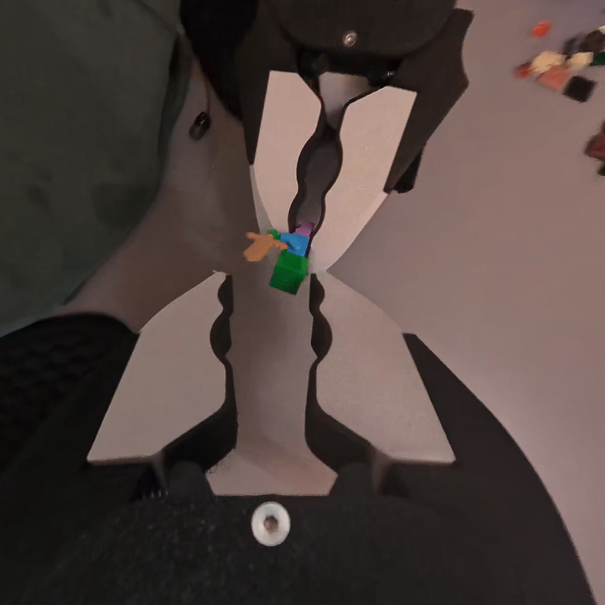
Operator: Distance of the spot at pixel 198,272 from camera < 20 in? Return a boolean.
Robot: true
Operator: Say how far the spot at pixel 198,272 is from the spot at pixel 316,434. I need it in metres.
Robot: Approximately 0.205 m.
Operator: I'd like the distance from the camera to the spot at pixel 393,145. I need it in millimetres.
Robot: Roughly 142 mm from the viewpoint.
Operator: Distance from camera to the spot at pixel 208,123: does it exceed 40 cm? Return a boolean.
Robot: false
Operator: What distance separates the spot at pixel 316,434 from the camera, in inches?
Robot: Close to 2.9 in.
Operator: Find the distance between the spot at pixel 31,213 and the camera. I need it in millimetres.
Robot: Close to 172 mm.
